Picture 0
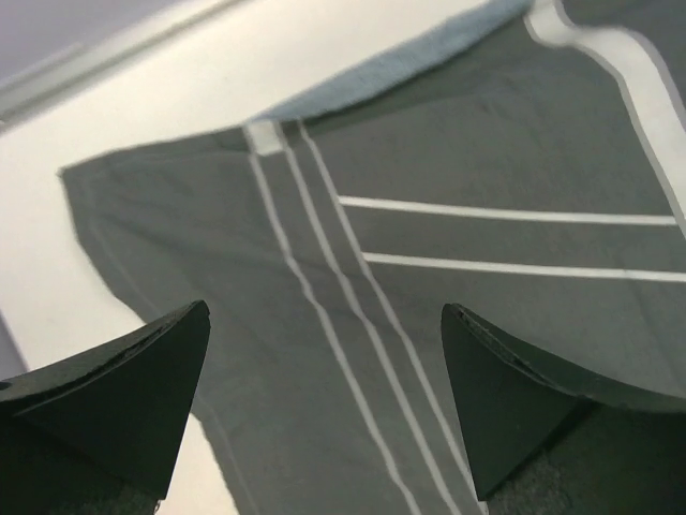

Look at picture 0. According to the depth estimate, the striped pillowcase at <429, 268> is 37.6 centimeters from the camera.
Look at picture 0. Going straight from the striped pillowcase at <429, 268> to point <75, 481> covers 32.8 centimeters.
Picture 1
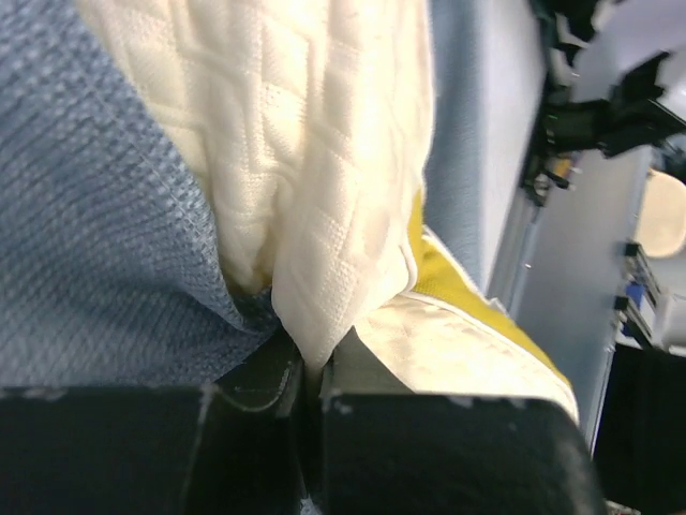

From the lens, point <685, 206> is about 135.6 centimeters away.
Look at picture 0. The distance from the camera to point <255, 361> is 39.4 centimeters.
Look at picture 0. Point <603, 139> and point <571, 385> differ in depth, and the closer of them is point <571, 385>.
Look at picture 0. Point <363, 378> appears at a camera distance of 39.2 centimeters.
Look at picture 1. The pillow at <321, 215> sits 8.6 centimeters from the camera.
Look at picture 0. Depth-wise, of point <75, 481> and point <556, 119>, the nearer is point <75, 481>.
